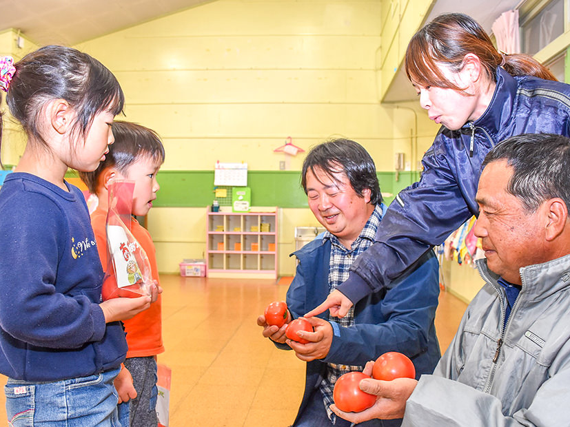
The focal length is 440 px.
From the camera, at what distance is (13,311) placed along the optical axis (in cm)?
91

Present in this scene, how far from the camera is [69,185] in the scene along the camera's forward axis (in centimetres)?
119

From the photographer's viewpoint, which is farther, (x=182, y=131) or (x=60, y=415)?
(x=182, y=131)

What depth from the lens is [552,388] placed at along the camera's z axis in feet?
2.42

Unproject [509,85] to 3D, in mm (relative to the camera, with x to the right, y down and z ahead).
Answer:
(639, -365, 1241)

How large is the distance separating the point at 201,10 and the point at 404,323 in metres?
8.06

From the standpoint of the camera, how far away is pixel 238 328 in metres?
4.23

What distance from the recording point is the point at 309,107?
7.79 meters

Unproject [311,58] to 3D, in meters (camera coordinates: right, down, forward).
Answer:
(0.48, -2.75, 7.81)

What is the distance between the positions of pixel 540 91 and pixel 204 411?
7.57 ft

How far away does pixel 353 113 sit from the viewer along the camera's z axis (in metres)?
7.70

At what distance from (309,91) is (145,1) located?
3114mm

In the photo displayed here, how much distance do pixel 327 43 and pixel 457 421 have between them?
781 centimetres

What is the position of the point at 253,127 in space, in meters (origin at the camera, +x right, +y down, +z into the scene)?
(-0.56, -1.53, 7.89)

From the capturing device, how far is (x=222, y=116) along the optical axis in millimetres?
7930

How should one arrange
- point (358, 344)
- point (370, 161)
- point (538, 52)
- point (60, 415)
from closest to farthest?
point (60, 415)
point (358, 344)
point (370, 161)
point (538, 52)

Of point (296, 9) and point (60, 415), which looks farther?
point (296, 9)

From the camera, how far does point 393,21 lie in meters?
6.28

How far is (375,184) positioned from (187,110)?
6.90 metres

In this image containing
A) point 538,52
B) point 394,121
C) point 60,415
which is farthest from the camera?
point 394,121

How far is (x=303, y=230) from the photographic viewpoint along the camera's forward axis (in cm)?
749

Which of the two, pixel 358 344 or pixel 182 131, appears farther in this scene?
pixel 182 131

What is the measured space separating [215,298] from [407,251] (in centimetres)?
454
